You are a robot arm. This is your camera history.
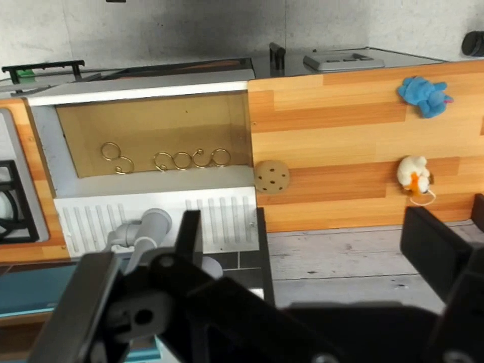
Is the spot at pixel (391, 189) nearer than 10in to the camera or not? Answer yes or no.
no
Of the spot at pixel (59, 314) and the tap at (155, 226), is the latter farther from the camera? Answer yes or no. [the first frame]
yes
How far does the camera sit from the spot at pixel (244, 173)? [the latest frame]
25in
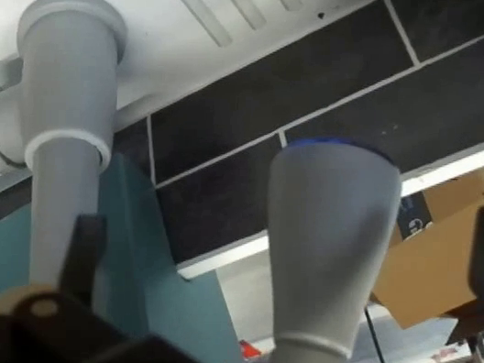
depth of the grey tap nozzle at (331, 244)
7in
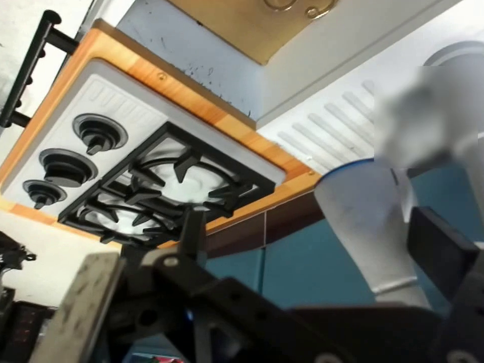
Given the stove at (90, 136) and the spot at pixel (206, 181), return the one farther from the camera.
the spot at pixel (206, 181)
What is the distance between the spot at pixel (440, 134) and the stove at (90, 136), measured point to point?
11in
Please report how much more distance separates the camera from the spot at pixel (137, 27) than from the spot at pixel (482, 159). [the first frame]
20in
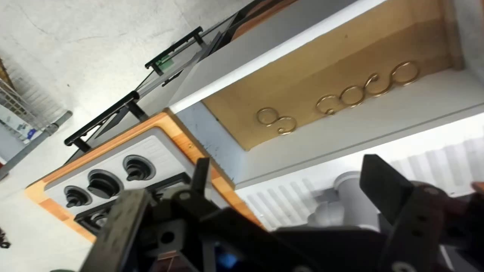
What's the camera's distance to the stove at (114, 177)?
17in
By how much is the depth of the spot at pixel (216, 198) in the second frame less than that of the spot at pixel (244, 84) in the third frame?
3in
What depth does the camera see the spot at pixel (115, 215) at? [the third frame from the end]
11in
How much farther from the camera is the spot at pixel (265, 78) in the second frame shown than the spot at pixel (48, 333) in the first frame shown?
10in
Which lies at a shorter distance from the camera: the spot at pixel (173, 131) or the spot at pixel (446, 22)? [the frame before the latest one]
the spot at pixel (446, 22)
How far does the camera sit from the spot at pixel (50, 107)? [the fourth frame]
46in
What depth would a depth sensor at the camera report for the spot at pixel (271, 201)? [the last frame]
17in
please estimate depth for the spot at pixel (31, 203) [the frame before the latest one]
18in
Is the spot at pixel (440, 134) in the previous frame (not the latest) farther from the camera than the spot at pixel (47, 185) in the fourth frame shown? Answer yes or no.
no
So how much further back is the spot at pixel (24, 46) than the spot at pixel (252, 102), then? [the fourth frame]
24in
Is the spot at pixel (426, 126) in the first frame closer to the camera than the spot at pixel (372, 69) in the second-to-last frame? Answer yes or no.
no
